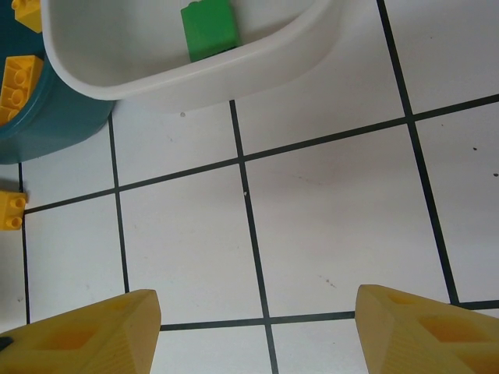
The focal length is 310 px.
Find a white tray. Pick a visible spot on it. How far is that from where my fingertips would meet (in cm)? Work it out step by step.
Where the fingertips would meet: pixel (256, 303), depth ≈ 9.3 cm
White tray: pixel (265, 54), depth ≈ 13.1 cm
Forward = object depth − fingertip depth = 13.1 − 9.3 = 3.8 cm
Right of the fingertips ≈ 0.5 cm
Down from the fingertips ≈ -9.2 cm
Distance = √(forward² + right² + down²) = √(3.8² + 0.5² + (-9.2)²) = 10.0 cm
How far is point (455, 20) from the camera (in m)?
0.164
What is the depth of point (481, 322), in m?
0.065
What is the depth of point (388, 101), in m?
0.172
